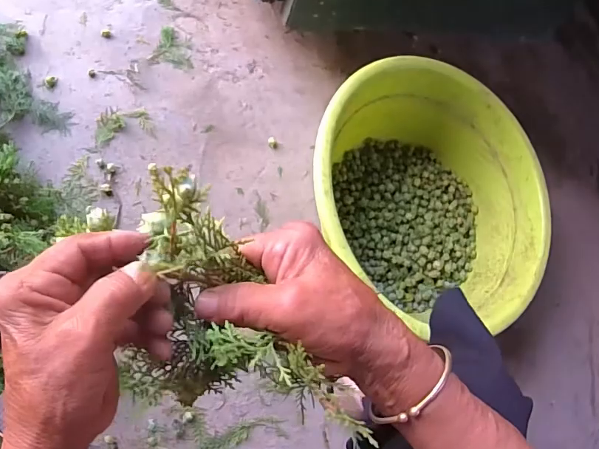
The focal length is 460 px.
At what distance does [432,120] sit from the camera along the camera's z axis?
855 mm

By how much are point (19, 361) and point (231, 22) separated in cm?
82.0

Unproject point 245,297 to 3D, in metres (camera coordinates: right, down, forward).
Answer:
(-0.029, 0.040, 0.248)

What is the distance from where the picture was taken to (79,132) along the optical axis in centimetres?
70.3

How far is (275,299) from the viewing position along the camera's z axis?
0.24m

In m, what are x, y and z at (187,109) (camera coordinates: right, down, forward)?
(-0.196, -0.205, 0.774)

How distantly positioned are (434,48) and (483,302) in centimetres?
58.9

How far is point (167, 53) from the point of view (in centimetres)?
78.7

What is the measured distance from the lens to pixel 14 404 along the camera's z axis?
0.17m

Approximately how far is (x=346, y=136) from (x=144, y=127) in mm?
364

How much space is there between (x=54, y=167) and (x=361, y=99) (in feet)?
1.72

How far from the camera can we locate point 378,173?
848mm

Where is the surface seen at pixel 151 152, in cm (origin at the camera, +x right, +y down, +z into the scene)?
(-25.1, -12.2, 73.9)

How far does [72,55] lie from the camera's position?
2.361ft

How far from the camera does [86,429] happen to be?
0.629 ft

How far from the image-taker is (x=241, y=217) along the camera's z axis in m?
0.77
